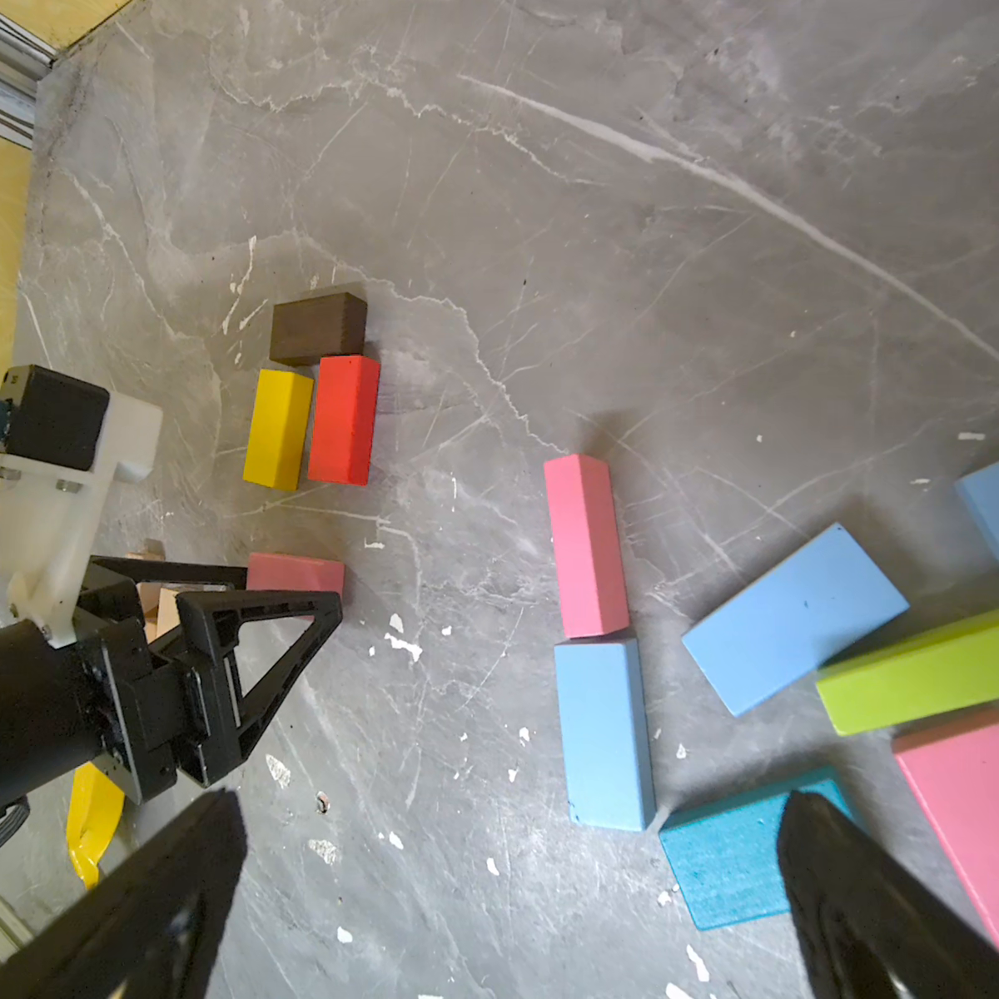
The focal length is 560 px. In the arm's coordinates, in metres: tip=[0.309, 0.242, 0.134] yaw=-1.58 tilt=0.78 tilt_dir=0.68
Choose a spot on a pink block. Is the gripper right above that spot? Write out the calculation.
Pink block: at (586, 545)
Where the gripper would land: (687, 691)
Error right in the picture ≈ -0.026 m
Error up in the picture ≈ 0.048 m
Picture right, in the arm's axes = (cos(yaw), sin(yaw)) = (cos(-1.58), sin(-1.58)) = (-0.009, -1.000)
Picture up, in the arm's axes = (-sin(yaw), cos(yaw)) = (1.000, -0.009)
Move = error right · picture right + error up · picture up = -0.026 · (-0.009, -1.000) + 0.048 · (1.000, -0.009) = (0.048, 0.026) m
New position = tip + move = (0.309, 0.242) + (0.048, 0.026) = (0.357, 0.268) m
Length of the move = √(0.048² + 0.026²) = 0.055 m
Lined up (within 0.02 m)? 0.055 ≥ 0.02, so no
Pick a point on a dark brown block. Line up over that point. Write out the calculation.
Dark brown block: at (319, 327)
Where the gripper would land: (687, 691)
Error right in the picture ≈ -0.179 m
Error up in the picture ≈ 0.157 m
Picture right, in the arm's axes = (cos(yaw), sin(yaw)) = (cos(-1.58), sin(-1.58)) = (-0.009, -1.000)
Picture up, in the arm's axes = (-sin(yaw), cos(yaw)) = (1.000, -0.009)
Move = error right · picture right + error up · picture up = -0.179 · (-0.009, -1.000) + 0.157 · (1.000, -0.009) = (0.159, 0.178) m
New position = tip + move = (0.309, 0.242) + (0.159, 0.178) = (0.468, 0.420) m
Length of the move = √(0.159² + 0.178²) = 0.239 m
Lined up to begin with (within 0.02 m)? 0.239 ≥ 0.02, so no
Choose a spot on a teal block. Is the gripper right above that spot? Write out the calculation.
Teal block: at (729, 854)
Where the gripper would land: (687, 691)
Error right in the picture ≈ 0.015 m
Error up in the picture ≈ -0.043 m
Picture right, in the arm's axes = (cos(yaw), sin(yaw)) = (cos(-1.58), sin(-1.58)) = (-0.009, -1.000)
Picture up, in the arm's axes = (-sin(yaw), cos(yaw)) = (1.000, -0.009)
Move = error right · picture right + error up · picture up = 0.015 · (-0.009, -1.000) + (-0.043) · (1.000, -0.009) = (-0.043, -0.015) m
New position = tip + move = (0.309, 0.242) + (-0.043, -0.015) = (0.266, 0.227) m
Length of the move = √((-0.043)² + (-0.015)²) = 0.046 m
Lined up (within 0.02 m)? 0.046 ≥ 0.02, so no
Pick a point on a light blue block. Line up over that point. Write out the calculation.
Light blue block: at (605, 733)
Where the gripper would land: (687, 691)
Error right in the picture ≈ -0.025 m
Error up in the picture ≈ -0.014 m
Picture right, in the arm's axes = (cos(yaw), sin(yaw)) = (cos(-1.58), sin(-1.58)) = (-0.009, -1.000)
Picture up, in the arm's axes = (-sin(yaw), cos(yaw)) = (1.000, -0.009)
Move = error right · picture right + error up · picture up = -0.025 · (-0.009, -1.000) + (-0.014) · (1.000, -0.009) = (-0.014, 0.025) m
New position = tip + move = (0.309, 0.242) + (-0.014, 0.025) = (0.295, 0.267) m
Length of the move = √((-0.014)² + 0.025²) = 0.029 m
Lined up to begin with (within 0.02 m)? 0.029 ≥ 0.02, so no
